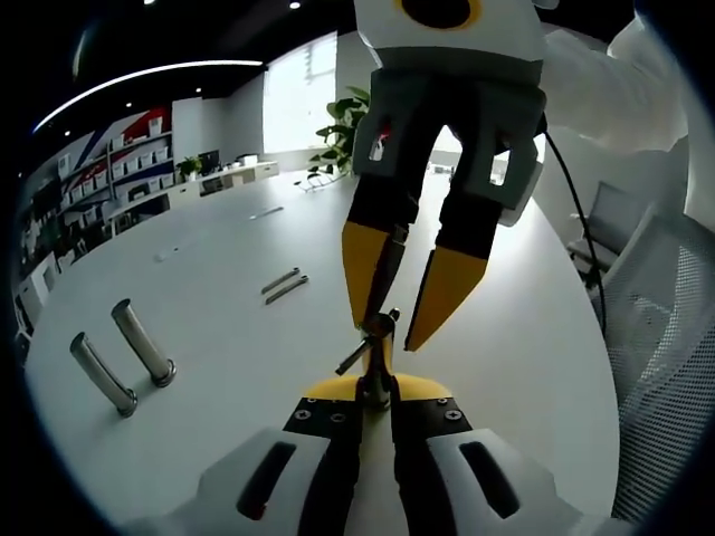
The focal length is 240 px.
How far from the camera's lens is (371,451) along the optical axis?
94mm

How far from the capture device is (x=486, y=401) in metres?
0.12

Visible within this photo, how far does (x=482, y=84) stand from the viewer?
0.07 meters

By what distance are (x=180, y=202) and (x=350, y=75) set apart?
2.52 m

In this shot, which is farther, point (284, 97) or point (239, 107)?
point (239, 107)

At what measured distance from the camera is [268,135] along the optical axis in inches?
131.45

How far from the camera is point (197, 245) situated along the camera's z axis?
1.051ft

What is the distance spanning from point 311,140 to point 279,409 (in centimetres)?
360.5

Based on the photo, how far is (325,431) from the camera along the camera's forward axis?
2.42 inches

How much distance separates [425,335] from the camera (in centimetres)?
9.1

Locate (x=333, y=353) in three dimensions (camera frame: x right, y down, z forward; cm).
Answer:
(-2.6, 5.5, 15.3)

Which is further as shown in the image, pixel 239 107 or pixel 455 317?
pixel 239 107

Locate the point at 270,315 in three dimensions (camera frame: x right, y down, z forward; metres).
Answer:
(-0.085, 0.036, 0.184)

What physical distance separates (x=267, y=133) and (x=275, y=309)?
4370 millimetres

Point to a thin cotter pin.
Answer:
(351, 359)

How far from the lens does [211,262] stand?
10.41 inches

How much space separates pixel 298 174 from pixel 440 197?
72.0 cm

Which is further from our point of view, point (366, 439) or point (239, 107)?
point (239, 107)
